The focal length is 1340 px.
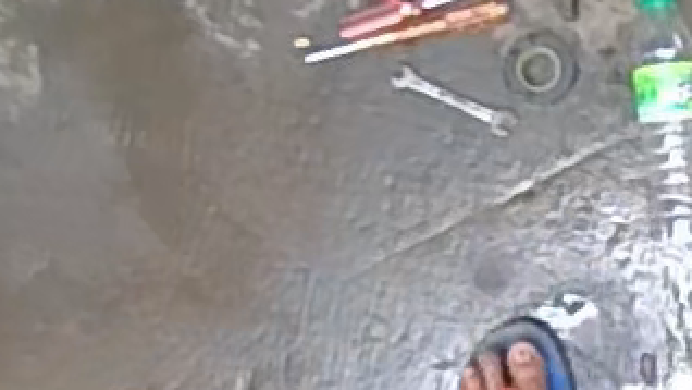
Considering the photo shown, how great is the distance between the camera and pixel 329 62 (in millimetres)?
1238

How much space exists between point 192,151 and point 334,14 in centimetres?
18.4

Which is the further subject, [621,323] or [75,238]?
[75,238]

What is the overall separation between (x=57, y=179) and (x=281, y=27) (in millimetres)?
257

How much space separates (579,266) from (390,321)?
179 mm

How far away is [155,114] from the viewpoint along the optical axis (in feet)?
4.172

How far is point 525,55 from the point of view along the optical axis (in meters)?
1.178

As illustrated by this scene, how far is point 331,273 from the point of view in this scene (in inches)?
48.76

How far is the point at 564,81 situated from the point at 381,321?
27.1 centimetres

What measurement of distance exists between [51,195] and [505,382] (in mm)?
465

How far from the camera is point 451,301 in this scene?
119.9cm

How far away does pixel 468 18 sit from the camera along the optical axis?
1.184m

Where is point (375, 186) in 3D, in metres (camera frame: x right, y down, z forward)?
(0.027, -0.008, 1.230)

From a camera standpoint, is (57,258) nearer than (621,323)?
No

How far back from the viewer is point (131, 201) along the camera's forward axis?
127.3 centimetres

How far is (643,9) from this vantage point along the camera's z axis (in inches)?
44.75

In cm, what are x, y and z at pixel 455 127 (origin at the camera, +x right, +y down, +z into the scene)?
(9.9, -6.1, 120.5)

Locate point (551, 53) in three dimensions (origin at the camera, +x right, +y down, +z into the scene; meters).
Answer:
(0.181, -0.125, 1.174)

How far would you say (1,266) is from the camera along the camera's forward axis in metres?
1.291

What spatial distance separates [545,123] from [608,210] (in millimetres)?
95
